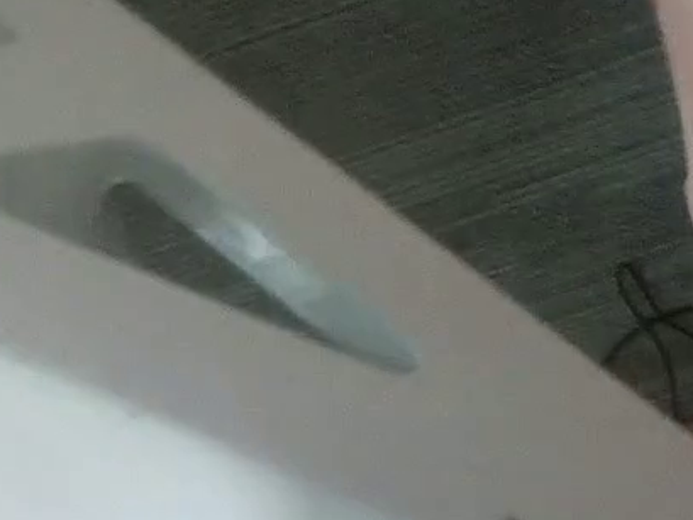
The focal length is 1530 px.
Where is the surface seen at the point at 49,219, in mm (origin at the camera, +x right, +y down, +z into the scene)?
(-37, -5, 190)

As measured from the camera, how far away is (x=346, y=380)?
0.555 feet

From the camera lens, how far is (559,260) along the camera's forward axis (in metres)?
0.991

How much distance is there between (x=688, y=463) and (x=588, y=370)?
1.6 cm

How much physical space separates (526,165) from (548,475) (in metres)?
0.783

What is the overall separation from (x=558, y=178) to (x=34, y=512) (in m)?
0.806

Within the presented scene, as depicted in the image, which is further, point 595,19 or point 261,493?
point 595,19

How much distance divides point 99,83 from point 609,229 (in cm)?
80.9

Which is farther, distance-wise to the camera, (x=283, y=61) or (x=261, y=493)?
(x=283, y=61)

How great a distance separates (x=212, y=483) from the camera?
161mm

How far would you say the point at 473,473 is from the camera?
0.539 feet

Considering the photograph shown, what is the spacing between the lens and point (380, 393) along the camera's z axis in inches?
6.65

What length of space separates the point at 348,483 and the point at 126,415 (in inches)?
0.95

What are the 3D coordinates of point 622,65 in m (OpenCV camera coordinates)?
(0.162, -0.114, 0.902)

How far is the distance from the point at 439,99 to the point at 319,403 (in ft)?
2.453

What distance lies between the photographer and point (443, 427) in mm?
167

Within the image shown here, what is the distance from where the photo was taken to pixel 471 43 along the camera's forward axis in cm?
88.2

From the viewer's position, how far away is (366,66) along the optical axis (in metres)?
0.884

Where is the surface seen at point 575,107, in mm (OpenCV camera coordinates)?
(137, -91, 918)

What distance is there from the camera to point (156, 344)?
166 millimetres
